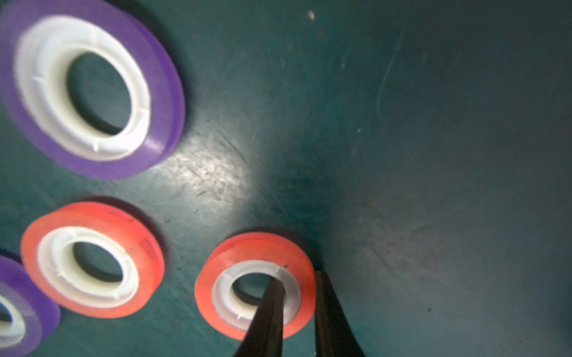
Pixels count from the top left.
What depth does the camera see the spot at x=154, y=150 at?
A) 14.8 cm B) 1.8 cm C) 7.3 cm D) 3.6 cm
C) 7.3 cm
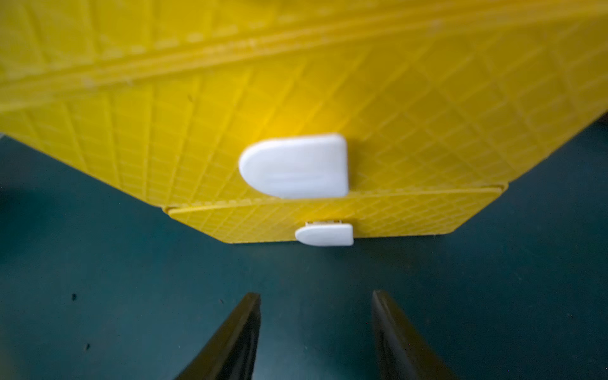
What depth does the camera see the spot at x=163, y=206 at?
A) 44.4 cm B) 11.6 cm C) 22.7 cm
B) 11.6 cm
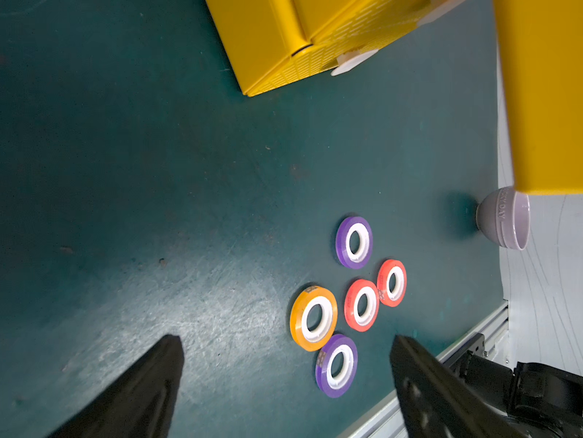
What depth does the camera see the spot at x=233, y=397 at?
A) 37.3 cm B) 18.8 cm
B) 18.8 cm
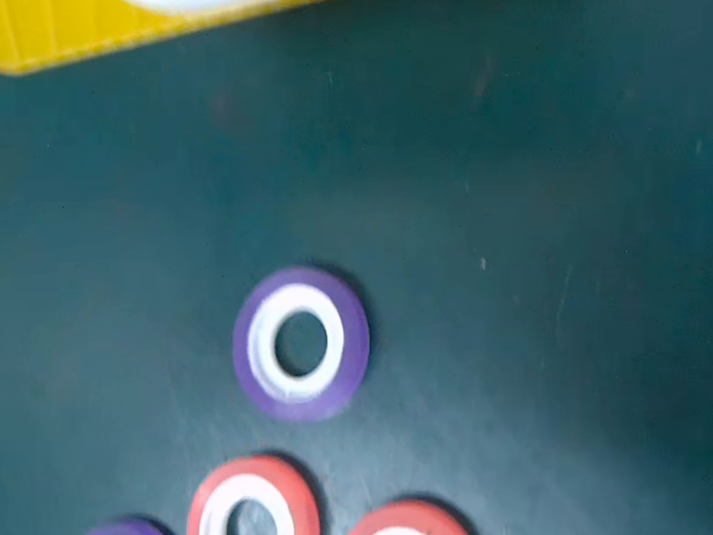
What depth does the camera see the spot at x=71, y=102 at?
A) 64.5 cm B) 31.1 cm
B) 31.1 cm
